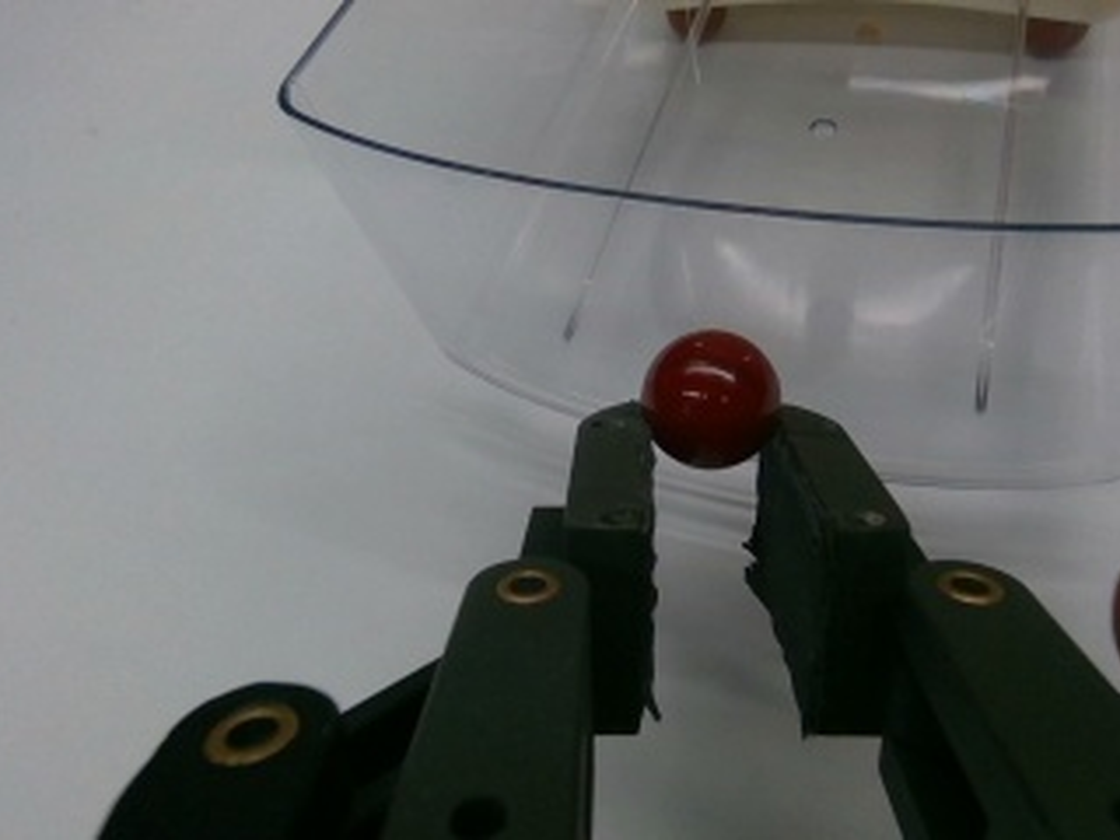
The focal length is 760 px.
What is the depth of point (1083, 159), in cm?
17.3
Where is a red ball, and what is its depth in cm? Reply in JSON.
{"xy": [708, 397], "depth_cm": 9.2}
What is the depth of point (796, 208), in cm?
17.9
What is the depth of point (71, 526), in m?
0.160
